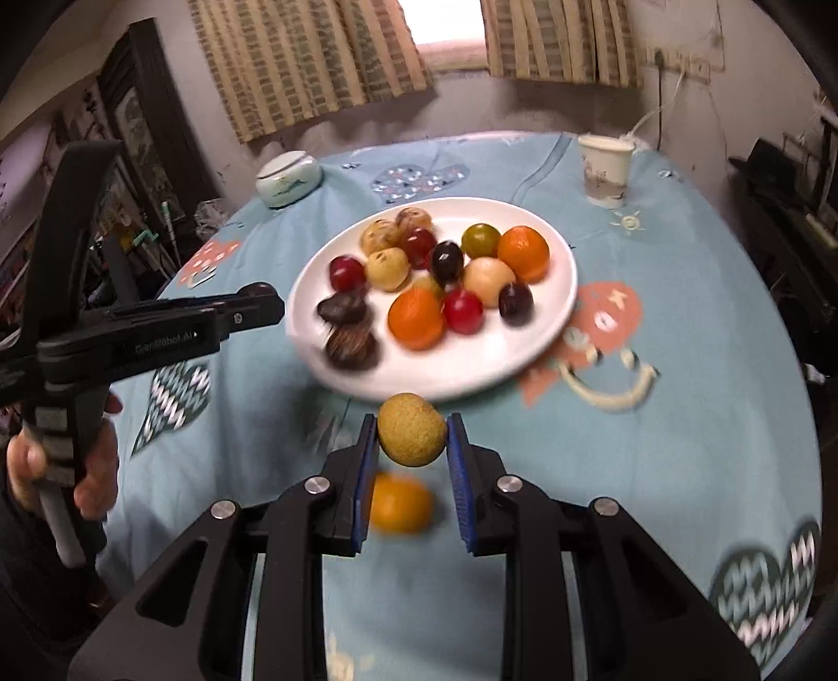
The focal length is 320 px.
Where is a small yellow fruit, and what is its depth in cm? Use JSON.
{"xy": [411, 429], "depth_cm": 10.8}
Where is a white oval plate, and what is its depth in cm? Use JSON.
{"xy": [464, 365], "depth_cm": 23.0}
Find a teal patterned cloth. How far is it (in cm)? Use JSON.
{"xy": [251, 419], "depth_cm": 25.0}
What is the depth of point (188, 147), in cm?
109.1
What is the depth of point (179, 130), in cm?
99.9
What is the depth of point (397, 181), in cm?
49.0
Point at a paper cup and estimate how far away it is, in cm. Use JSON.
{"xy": [606, 157], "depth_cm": 27.5}
